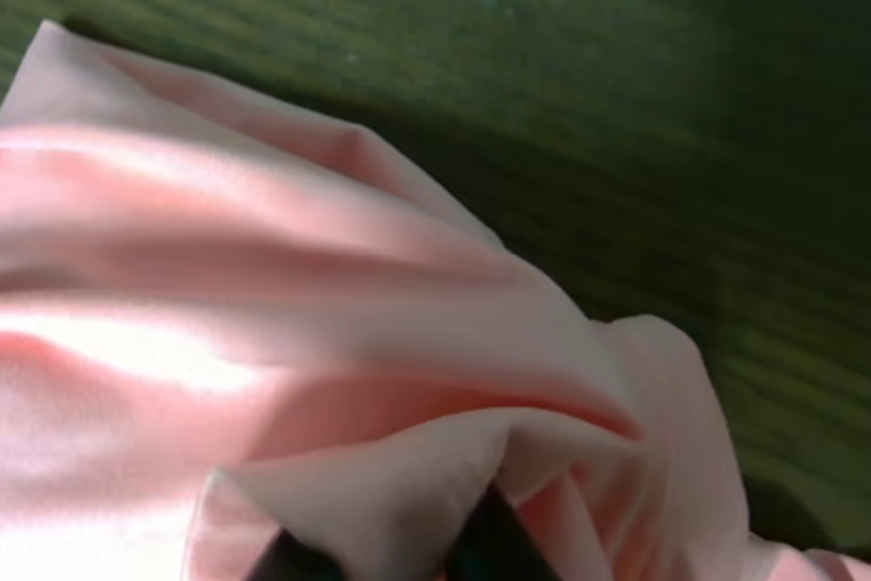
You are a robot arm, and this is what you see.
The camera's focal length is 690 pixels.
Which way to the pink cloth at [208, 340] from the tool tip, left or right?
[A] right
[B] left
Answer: B
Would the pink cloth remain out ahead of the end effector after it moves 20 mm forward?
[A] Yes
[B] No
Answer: A
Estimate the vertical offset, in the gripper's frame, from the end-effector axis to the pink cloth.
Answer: up: 4 mm
